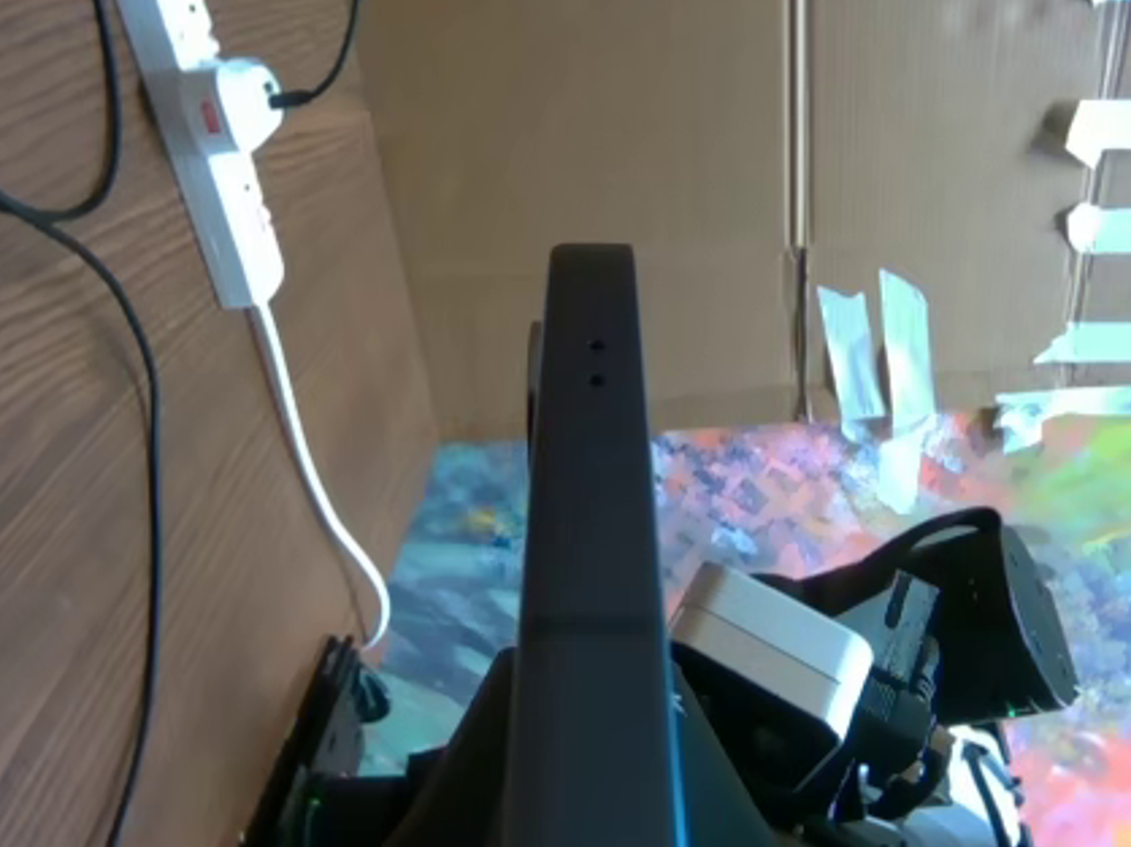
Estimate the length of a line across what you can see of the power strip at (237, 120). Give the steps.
Real size ≈ 6.5 cm
Opposite edges: (167, 144), (275, 108)
Size in the image = √((275 − 167)² + (144 − 108)²) = 114 px
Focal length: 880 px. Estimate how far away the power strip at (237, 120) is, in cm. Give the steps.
Depth = focal length × real size ÷ size in the image = 880 × 6.5 ÷ 114 = 50.2 cm
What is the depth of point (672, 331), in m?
0.988
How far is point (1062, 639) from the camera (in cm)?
28.0
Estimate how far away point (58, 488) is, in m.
0.408
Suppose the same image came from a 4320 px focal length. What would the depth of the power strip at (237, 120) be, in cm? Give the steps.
Depth = focal length × real size ÷ size in the image = 4320 × 6.5 ÷ 114 = 246.3 cm
